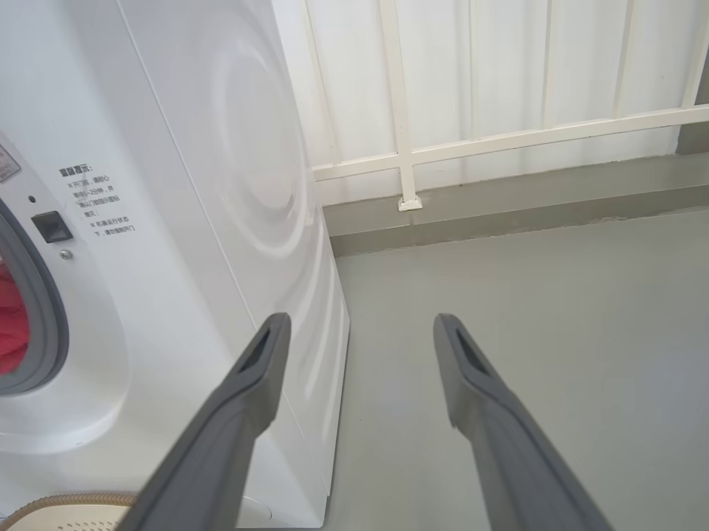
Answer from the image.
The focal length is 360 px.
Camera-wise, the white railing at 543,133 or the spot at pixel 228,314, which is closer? The spot at pixel 228,314.
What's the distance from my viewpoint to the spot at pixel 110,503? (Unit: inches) ~16.3 inches.
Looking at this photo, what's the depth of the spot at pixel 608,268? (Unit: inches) ~30.3 inches.
